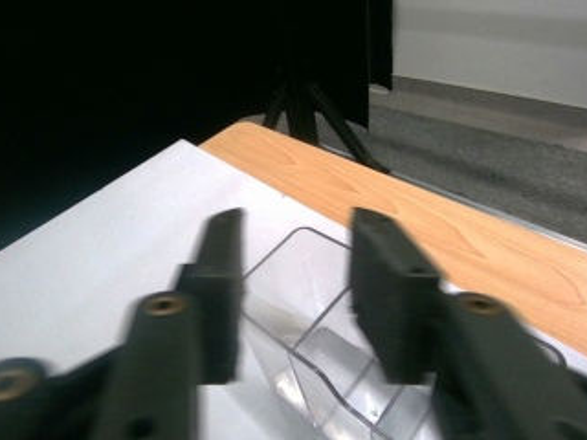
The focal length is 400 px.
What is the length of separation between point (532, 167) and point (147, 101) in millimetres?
1165

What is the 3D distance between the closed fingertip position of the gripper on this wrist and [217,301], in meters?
0.039

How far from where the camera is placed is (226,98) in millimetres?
1179

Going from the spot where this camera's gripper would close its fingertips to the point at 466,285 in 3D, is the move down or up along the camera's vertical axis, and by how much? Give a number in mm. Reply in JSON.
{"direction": "down", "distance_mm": 41}

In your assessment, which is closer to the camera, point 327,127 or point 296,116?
point 296,116

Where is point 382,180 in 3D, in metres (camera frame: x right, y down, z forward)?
(0.091, -0.041, 0.423)

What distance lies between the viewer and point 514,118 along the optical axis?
1.505 metres

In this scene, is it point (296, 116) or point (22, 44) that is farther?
point (296, 116)

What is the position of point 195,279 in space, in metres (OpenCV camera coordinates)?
(-0.019, 0.012, 0.076)

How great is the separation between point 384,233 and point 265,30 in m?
1.270

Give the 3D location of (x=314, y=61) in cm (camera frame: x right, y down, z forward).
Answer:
(6.7, -52.7, 132.9)

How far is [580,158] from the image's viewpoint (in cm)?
129.2

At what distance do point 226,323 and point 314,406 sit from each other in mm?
141

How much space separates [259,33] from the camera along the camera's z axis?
3.934 ft

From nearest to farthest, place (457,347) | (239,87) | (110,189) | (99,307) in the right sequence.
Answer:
(457,347) < (99,307) < (110,189) < (239,87)

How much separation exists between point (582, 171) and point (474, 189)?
0.306 meters

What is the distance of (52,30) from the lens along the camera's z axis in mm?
752

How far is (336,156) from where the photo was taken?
0.470 m

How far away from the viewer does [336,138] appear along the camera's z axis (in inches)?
63.96

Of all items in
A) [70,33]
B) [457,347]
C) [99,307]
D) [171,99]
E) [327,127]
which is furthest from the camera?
[327,127]

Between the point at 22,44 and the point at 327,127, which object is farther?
the point at 327,127

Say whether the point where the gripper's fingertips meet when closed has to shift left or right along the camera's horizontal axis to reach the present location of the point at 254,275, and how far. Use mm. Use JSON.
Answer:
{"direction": "left", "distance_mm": 20}

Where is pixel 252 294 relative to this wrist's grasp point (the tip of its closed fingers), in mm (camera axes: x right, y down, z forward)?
(-20, 28, 84)

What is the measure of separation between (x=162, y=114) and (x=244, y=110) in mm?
319

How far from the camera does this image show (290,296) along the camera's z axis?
0.211 m

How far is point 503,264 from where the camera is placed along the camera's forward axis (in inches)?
12.72

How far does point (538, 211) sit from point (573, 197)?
0.116 metres
